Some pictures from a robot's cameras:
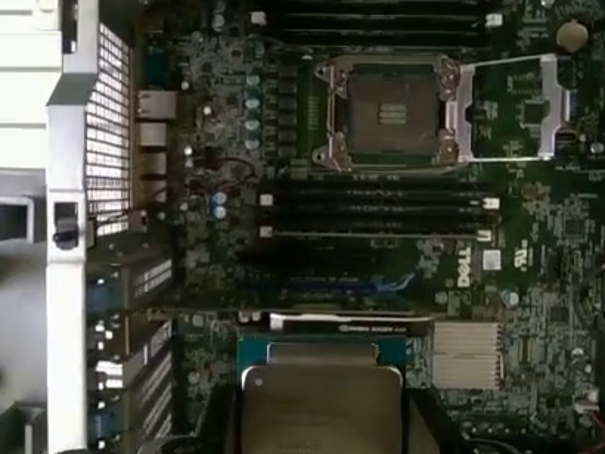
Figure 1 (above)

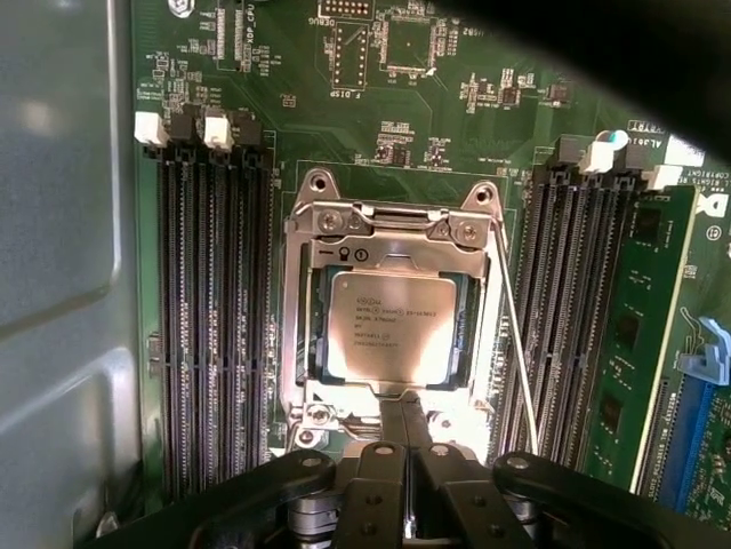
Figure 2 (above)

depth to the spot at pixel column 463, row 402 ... 0.162 m
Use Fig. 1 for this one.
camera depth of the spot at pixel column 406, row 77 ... 0.382 m
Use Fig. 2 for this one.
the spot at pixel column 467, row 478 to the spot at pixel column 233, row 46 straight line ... 0.143 m
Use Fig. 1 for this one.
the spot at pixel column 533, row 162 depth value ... 0.389 m
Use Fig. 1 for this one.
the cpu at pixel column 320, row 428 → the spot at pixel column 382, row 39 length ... 0.292 m
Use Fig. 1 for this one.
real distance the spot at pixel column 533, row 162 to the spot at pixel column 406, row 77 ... 0.101 m
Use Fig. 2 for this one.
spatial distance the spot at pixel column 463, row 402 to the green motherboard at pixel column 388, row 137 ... 0.096 m
